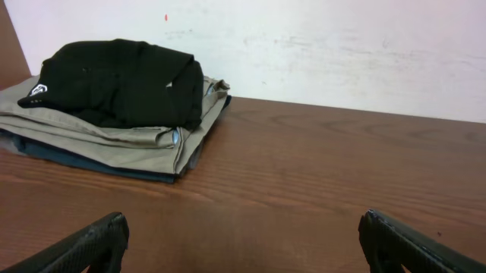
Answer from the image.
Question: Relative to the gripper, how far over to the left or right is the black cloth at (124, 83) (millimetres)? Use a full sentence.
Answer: The horizontal offset in the image from the tool tip to the black cloth at (124, 83) is 174mm to the left.

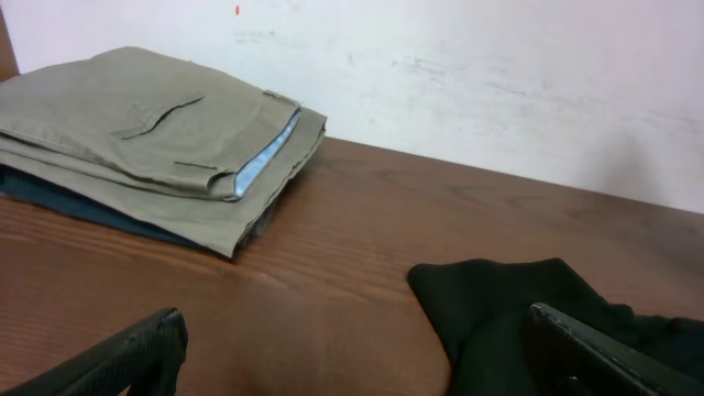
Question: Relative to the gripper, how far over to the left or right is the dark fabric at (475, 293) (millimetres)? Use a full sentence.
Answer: The horizontal offset in the image from the tool tip to the dark fabric at (475, 293) is 118mm to the right.

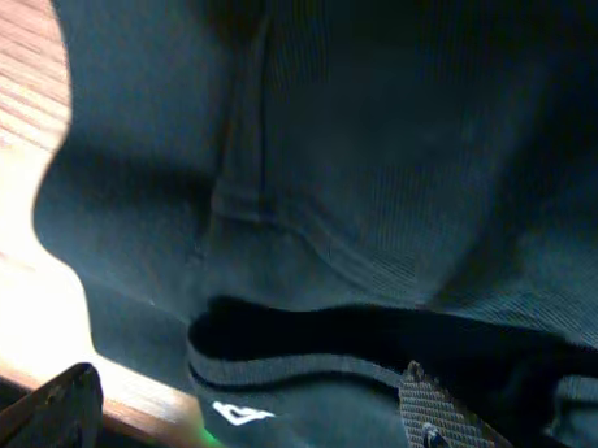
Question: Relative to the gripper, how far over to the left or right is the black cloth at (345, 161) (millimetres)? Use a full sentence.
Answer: The horizontal offset in the image from the tool tip to the black cloth at (345, 161) is 26mm to the right.

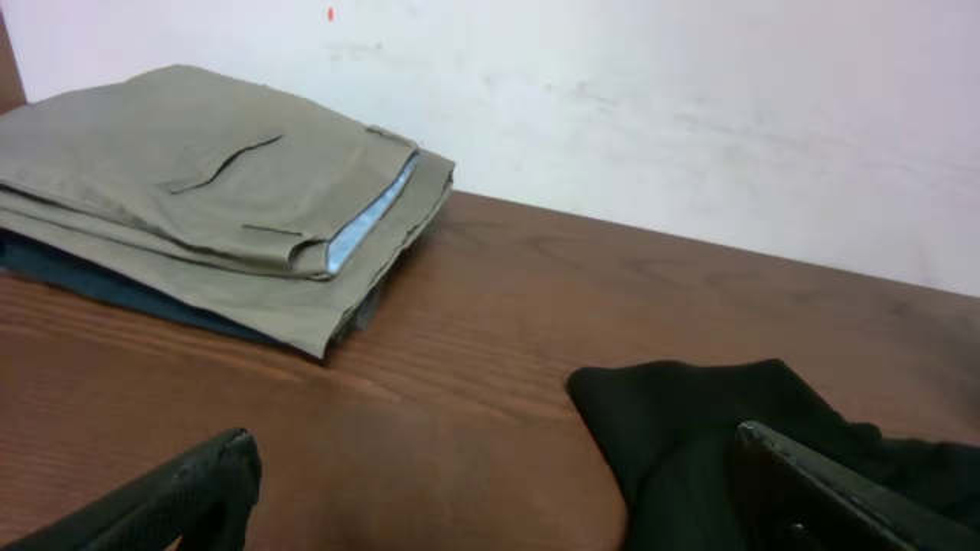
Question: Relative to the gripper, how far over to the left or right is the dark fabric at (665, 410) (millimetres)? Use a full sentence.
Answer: The horizontal offset in the image from the tool tip to the dark fabric at (665, 410) is 120mm to the right.

